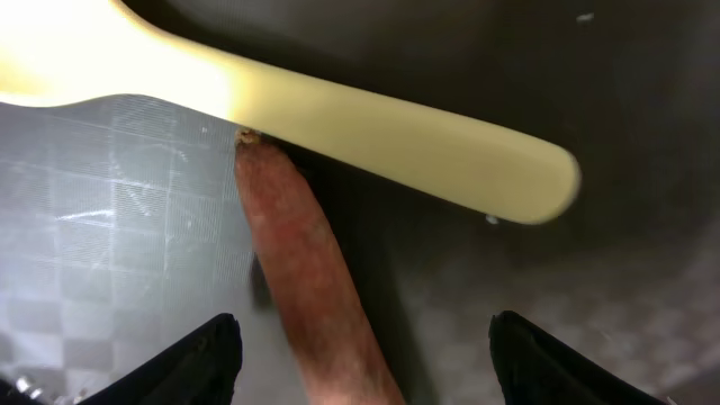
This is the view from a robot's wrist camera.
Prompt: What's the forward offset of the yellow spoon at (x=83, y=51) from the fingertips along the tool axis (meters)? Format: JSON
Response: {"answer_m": 0.005}

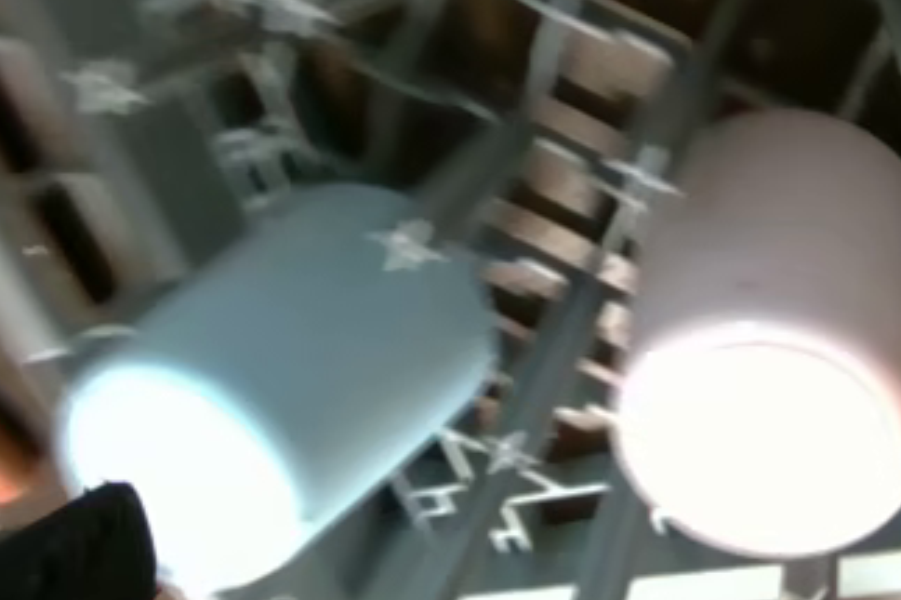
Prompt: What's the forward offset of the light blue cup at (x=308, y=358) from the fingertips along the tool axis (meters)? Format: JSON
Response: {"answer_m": 0.089}

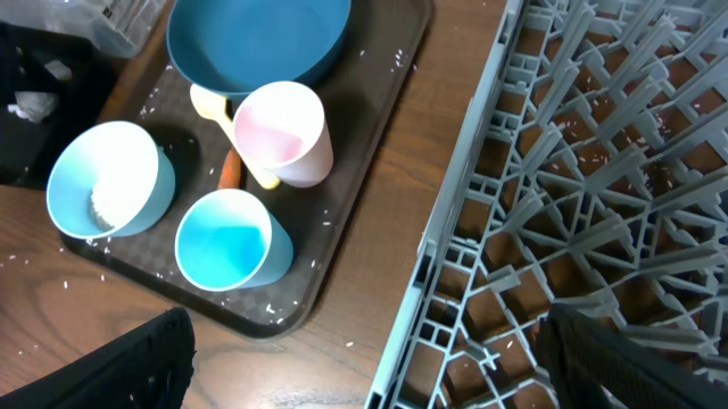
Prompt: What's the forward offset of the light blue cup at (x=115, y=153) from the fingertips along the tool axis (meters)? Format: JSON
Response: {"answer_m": 0.302}

